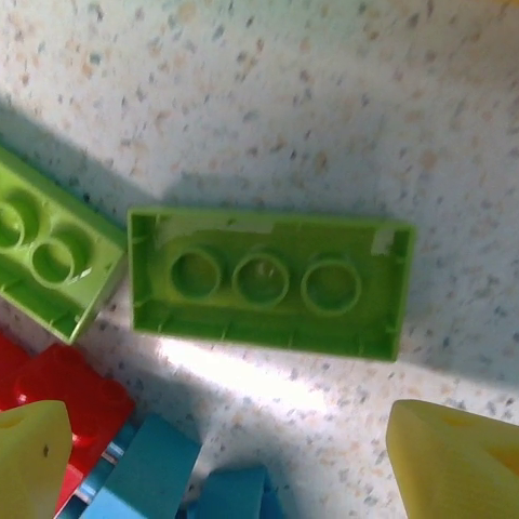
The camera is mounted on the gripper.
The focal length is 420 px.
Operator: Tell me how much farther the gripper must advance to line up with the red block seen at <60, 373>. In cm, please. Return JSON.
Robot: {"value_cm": 2.2}
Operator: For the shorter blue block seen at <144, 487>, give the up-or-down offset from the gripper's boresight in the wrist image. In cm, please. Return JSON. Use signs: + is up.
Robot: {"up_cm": -2.4}
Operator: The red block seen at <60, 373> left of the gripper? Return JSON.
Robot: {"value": true}
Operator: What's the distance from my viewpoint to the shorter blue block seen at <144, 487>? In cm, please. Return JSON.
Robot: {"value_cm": 10.5}
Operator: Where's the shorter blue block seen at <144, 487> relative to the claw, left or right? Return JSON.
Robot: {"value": "left"}
